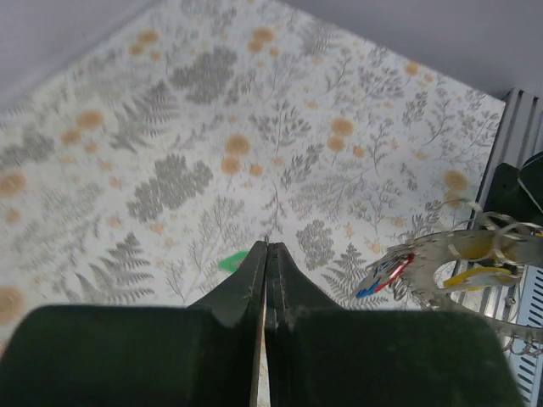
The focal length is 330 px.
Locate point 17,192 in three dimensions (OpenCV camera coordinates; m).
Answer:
(-0.354, -0.022, 0.451)

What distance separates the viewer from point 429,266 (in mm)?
207

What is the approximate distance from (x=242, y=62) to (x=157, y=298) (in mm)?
444

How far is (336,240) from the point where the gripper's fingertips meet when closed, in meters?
0.33

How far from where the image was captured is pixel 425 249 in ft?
0.67

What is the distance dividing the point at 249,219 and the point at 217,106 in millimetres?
217

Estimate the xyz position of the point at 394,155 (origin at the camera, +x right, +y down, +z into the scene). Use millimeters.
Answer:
(200, -86, 543)

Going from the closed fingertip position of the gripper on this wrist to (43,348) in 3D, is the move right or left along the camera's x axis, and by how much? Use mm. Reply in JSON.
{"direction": "left", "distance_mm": 18}

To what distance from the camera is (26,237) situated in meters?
0.42

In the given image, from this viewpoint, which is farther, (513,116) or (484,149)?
(513,116)

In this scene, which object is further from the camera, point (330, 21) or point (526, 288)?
point (330, 21)

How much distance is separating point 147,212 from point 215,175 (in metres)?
0.11

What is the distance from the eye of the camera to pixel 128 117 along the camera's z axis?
1.729 ft

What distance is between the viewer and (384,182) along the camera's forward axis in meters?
0.52

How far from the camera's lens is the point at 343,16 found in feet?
2.32

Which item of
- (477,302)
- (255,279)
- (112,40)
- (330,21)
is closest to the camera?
(255,279)

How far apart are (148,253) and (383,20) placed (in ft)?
2.12

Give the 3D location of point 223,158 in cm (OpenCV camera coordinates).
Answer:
(-7.7, -7.5, 50.8)

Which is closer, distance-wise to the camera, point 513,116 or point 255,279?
point 255,279

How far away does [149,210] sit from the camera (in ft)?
1.50

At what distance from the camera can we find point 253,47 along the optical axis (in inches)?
24.94

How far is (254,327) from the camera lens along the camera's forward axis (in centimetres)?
6.3

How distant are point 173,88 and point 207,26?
7.16 inches

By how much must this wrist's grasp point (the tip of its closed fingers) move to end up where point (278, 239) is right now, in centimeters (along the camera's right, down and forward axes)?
(1.1, 2.5, 30.6)

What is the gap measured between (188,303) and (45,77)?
463 mm

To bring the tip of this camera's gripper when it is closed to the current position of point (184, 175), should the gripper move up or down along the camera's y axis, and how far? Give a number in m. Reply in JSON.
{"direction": "up", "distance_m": 0.067}

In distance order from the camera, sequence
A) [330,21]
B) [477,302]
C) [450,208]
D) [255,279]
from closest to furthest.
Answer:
1. [255,279]
2. [477,302]
3. [450,208]
4. [330,21]
